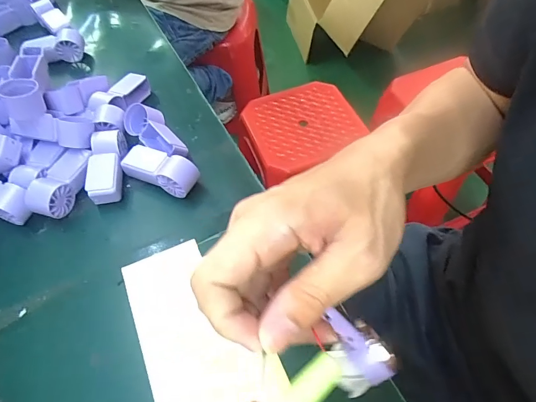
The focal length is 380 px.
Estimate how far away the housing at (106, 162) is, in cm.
44.0
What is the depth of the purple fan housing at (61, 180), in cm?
42.8
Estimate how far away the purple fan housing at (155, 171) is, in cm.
43.9
